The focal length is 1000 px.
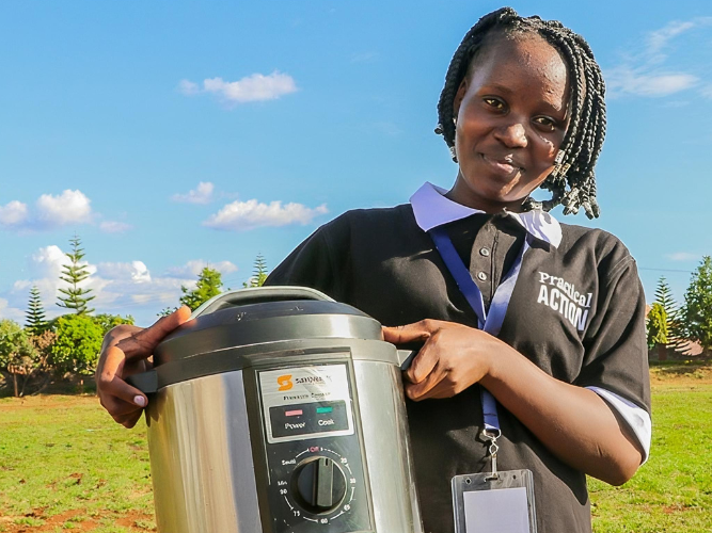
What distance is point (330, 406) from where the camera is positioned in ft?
3.78

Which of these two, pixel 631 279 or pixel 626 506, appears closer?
pixel 631 279

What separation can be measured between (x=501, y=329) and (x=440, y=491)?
0.83 feet

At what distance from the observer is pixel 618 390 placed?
1.52 metres

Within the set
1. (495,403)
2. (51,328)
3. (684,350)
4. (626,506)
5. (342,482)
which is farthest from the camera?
(684,350)

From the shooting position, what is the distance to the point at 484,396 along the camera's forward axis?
1.42 m

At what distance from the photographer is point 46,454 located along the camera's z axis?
13530 mm

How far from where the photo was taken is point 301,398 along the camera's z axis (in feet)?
3.78

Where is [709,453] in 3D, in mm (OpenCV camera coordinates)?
(4145, 2206, 11330)

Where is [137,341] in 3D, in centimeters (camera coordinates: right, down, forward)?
(-27, 9, 127)

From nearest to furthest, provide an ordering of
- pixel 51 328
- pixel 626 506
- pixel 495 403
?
pixel 495 403
pixel 626 506
pixel 51 328

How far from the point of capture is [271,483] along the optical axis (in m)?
1.14

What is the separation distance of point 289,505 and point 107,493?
30.3ft

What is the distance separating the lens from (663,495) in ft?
28.5

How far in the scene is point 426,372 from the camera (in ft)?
4.07

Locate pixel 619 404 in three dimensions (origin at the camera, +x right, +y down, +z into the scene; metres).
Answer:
(0.41, 0.21, 1.50)

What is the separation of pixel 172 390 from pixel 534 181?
70 cm

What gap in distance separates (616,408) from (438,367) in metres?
0.40

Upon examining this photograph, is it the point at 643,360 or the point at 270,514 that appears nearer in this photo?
the point at 270,514

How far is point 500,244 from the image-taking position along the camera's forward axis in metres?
1.60

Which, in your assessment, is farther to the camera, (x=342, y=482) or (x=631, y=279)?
(x=631, y=279)

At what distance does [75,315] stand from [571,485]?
3500 centimetres

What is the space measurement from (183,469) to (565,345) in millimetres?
605
